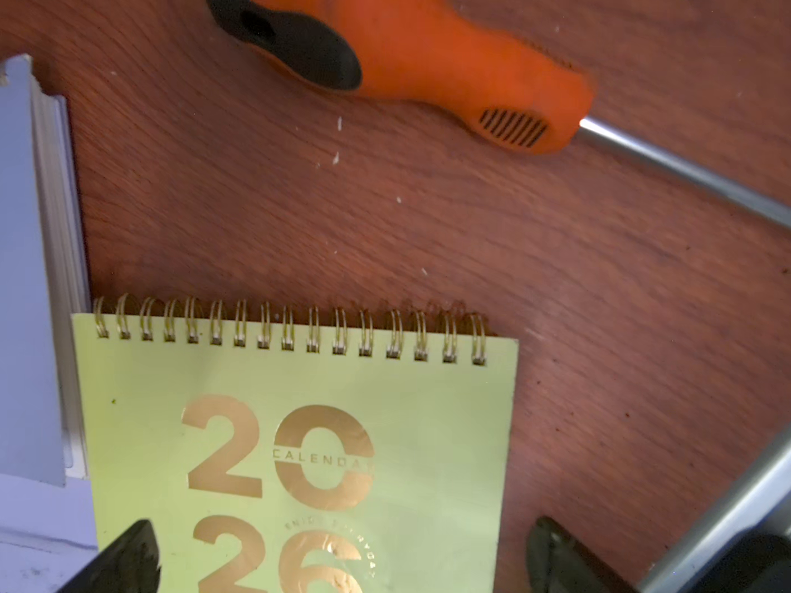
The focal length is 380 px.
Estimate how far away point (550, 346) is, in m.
0.118
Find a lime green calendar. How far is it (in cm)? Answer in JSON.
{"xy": [306, 449], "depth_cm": 12.4}
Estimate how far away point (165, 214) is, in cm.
13.0
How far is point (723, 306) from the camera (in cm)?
10.8
